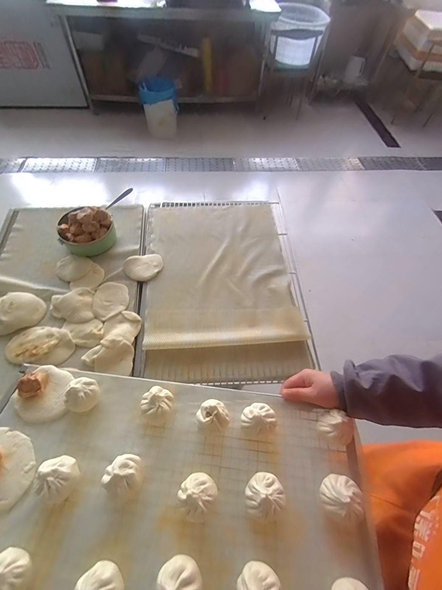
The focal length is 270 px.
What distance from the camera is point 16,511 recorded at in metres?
0.361

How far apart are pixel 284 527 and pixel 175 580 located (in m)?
0.152

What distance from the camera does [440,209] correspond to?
2.094 m

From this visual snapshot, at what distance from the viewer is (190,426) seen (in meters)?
0.440

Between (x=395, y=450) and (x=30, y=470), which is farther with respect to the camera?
(x=395, y=450)

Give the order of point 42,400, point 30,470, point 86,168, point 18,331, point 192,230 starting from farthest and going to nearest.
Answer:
point 86,168
point 192,230
point 18,331
point 42,400
point 30,470

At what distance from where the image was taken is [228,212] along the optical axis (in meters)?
0.872

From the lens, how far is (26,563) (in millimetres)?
314

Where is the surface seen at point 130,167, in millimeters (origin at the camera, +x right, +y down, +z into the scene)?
(-780, -1089, 2296)

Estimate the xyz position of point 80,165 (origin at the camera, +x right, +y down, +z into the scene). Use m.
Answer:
(-1.196, -1.099, 2.279)

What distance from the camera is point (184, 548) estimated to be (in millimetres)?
351

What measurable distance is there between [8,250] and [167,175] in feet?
6.136

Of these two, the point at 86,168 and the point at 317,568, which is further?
the point at 86,168

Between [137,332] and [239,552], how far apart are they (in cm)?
43.5

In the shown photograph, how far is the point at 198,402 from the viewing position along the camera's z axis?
46.4cm

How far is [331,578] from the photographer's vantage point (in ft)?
1.094

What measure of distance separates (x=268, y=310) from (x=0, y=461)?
22.08 inches

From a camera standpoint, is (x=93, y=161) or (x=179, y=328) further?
(x=93, y=161)

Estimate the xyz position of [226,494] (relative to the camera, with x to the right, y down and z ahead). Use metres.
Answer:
(0.008, 0.289, 0.388)

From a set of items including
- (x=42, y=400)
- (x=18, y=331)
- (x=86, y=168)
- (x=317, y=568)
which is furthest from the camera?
(x=86, y=168)

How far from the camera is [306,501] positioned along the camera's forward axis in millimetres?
383

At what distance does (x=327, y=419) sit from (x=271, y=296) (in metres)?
0.343

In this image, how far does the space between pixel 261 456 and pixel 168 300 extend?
0.400 metres
